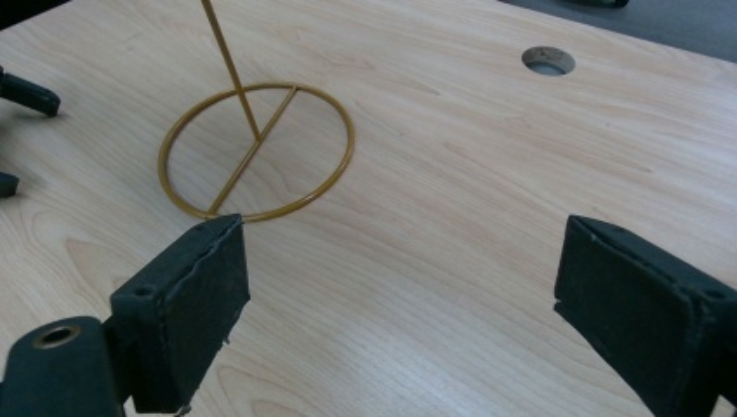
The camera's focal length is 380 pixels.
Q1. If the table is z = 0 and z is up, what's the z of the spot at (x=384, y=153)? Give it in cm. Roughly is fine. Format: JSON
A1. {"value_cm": 0}

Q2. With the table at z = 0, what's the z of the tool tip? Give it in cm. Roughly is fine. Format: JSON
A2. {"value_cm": 12}

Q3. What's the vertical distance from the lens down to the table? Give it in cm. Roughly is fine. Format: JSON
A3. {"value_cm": 22}

